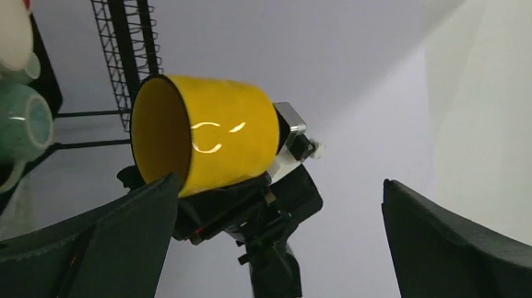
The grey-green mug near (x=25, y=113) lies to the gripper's left.
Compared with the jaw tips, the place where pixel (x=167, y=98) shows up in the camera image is higher.
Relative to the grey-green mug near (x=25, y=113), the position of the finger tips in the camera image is lower.
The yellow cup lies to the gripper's left.
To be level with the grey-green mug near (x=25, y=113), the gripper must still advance 225 mm.
